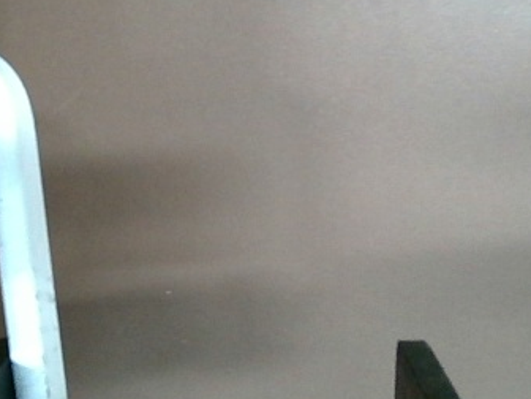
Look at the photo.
| gripper line-up move for the handle at (22, 217) (mm; use signs: + is right and up) | -38, +50 |
